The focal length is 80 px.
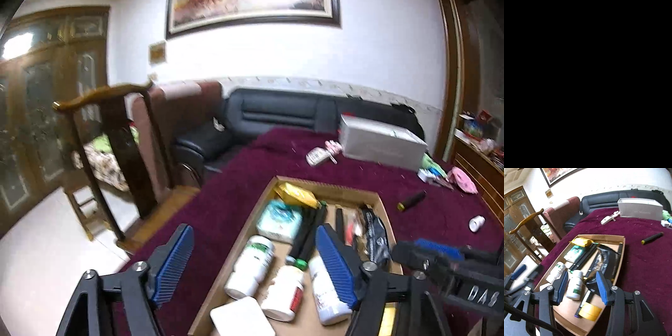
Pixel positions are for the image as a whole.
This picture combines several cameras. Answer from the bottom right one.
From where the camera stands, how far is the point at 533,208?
214.0cm

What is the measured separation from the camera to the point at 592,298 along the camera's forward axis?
16.7 cm

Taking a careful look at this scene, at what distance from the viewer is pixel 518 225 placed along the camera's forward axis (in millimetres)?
463

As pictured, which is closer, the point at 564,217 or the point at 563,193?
the point at 564,217

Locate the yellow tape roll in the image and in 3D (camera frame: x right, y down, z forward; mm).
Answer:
[590, 310], at (7, 110, 119)

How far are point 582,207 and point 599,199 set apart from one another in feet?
1.339

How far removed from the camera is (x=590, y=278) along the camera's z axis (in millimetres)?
165

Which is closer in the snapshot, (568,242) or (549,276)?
(549,276)

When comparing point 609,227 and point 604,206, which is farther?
point 604,206

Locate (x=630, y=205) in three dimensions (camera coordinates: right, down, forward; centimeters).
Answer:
(23.6, -25.0, 33.2)

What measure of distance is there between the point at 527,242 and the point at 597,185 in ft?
8.835

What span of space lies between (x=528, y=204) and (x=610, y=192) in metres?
2.759

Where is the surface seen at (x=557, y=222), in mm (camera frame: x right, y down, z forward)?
(-505, -498, 1189)

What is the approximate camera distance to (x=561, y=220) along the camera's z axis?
4.141ft

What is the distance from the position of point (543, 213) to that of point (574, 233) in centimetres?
99.7

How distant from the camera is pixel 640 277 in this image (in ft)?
0.542

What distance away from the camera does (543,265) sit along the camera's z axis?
1.008ft

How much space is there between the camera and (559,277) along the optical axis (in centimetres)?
22.8
